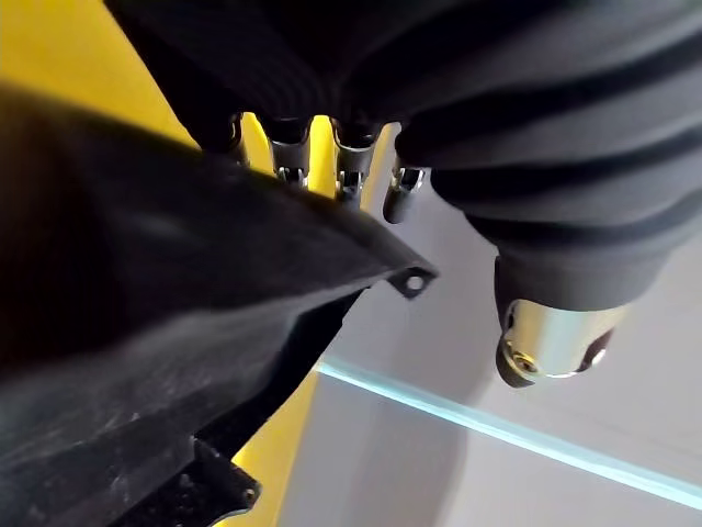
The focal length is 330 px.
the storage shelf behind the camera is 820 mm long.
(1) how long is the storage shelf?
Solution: 820 mm
(2) How far does the spot near (439, 440) lie from the point of view of this shot?
Solution: roughly 0.630m
(3) is the black housing near (144, 286) closer than 0.06m to the camera
(yes/no)
Solution: no
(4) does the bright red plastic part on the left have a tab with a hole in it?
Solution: the plastic part on the left is black, not red, but it does have a tab with a hole in it.
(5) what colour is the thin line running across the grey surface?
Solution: it's a pale, bluish-white colour.
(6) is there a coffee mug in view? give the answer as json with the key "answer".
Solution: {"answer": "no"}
